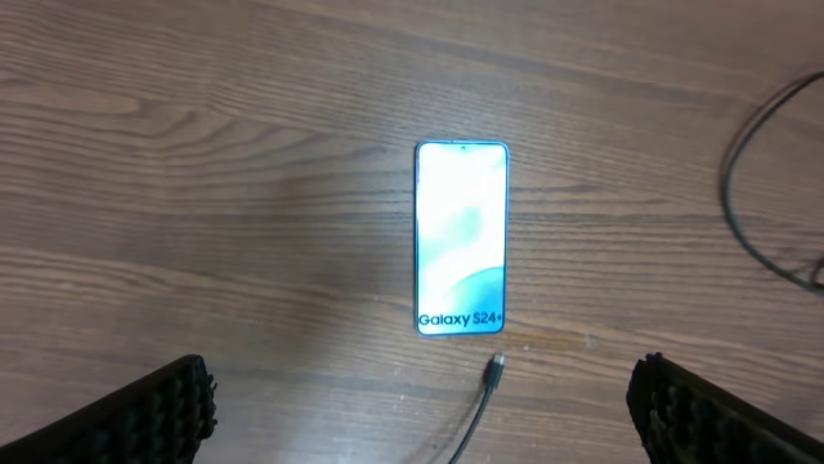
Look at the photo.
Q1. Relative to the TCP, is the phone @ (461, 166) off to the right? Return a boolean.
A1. True

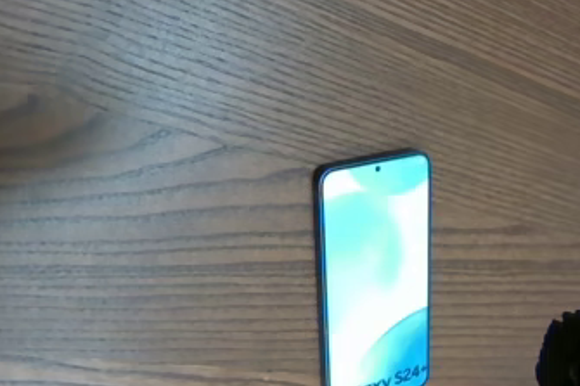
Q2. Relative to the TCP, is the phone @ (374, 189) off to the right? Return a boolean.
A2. True

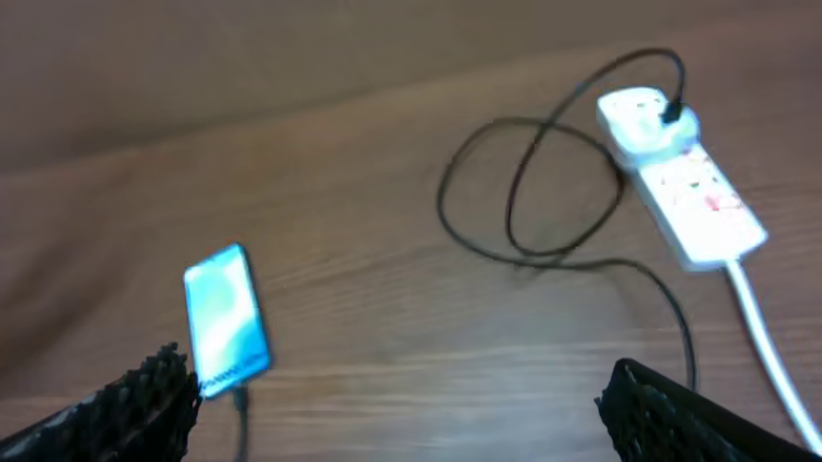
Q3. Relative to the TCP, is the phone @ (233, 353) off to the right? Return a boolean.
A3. False

